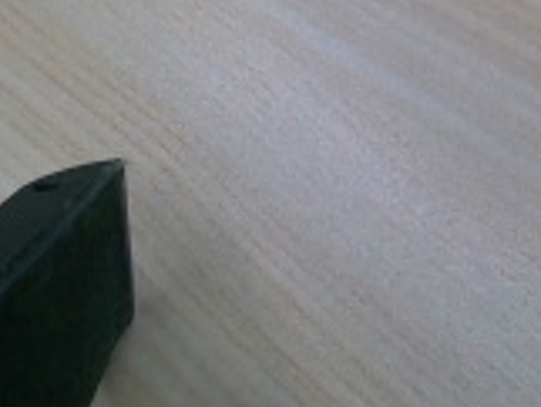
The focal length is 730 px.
1. What's the distance to the spot at (62, 136) from the camera position in inches?
4.7
2. From this vantage point, how far off is the spot at (297, 324) in inches?
4.0
3. Give the depth of the spot at (42, 5) relative to the camera. Measure in inches.
5.2
4. Depth reading at the spot at (162, 15) in inches?
5.0
5. What's the distance to the spot at (344, 253) from the camera position in inches?
4.2
6. What depth does the camera see the spot at (428, 129) at in inches?
4.4
